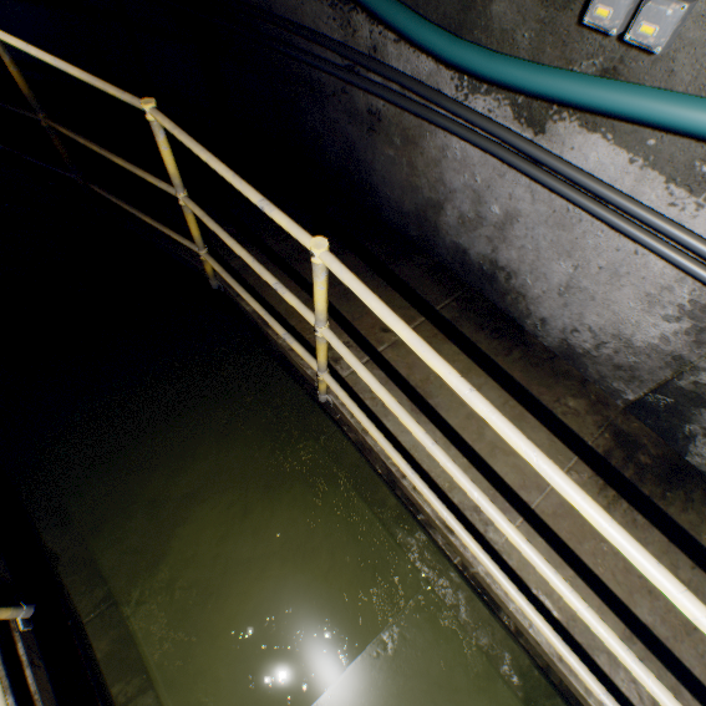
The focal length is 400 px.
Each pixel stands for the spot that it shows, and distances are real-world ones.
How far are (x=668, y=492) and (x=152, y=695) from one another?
3190 mm

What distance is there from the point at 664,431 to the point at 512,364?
3.00 feet

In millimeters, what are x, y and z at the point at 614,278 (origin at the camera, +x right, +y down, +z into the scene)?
(1376, -397, 2105)

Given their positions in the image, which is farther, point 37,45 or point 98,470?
point 37,45

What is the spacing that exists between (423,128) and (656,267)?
1.52m

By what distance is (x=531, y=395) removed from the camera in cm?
256

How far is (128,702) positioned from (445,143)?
3803mm

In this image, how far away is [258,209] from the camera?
3.29m

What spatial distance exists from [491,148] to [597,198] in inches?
23.1

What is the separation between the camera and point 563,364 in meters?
2.69

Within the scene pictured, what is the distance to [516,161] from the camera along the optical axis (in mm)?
2038

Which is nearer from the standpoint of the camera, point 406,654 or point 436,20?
point 436,20

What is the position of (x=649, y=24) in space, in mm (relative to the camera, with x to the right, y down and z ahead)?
(1017, -1131, 1336)

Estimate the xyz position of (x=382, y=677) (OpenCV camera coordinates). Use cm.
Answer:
(19, 205, 261)

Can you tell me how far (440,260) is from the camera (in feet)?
10.1

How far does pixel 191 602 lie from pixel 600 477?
2.72 m

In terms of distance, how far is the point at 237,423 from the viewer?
3382 millimetres

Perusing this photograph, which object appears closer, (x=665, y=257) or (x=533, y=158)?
(x=665, y=257)

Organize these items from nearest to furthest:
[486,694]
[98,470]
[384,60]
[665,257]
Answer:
[665,257] → [384,60] → [486,694] → [98,470]

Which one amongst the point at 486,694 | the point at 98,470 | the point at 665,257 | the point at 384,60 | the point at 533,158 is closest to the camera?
the point at 665,257

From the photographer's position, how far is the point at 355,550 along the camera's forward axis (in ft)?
9.71

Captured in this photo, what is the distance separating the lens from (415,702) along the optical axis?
2.56 m

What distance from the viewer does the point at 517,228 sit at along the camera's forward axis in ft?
7.86
